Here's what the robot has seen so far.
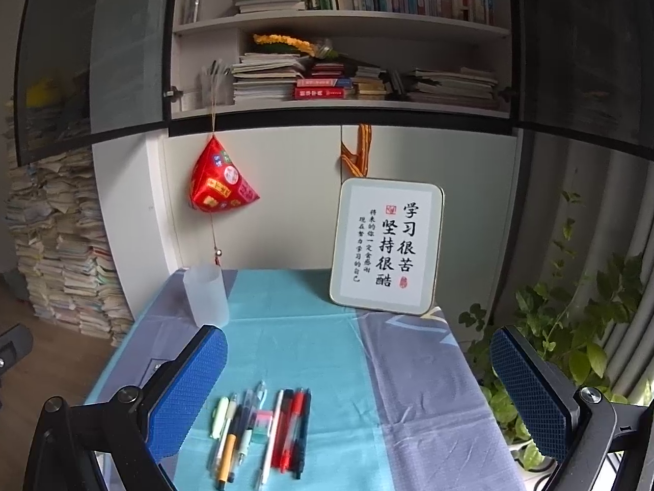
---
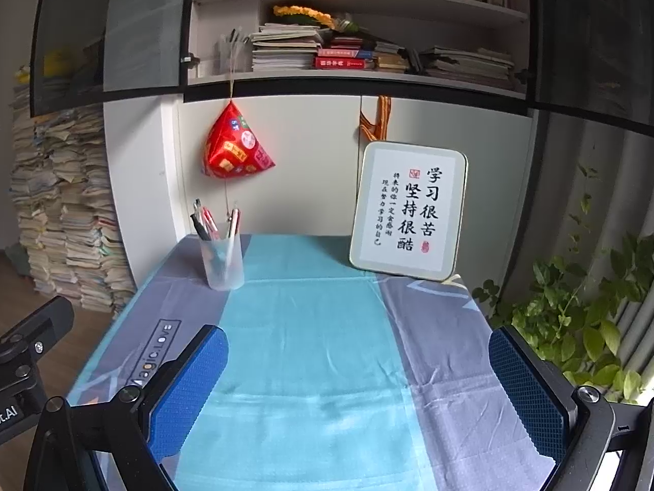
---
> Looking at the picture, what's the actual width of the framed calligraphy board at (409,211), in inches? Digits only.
7.5
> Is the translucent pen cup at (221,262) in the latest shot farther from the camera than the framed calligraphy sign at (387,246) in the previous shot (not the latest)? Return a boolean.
false
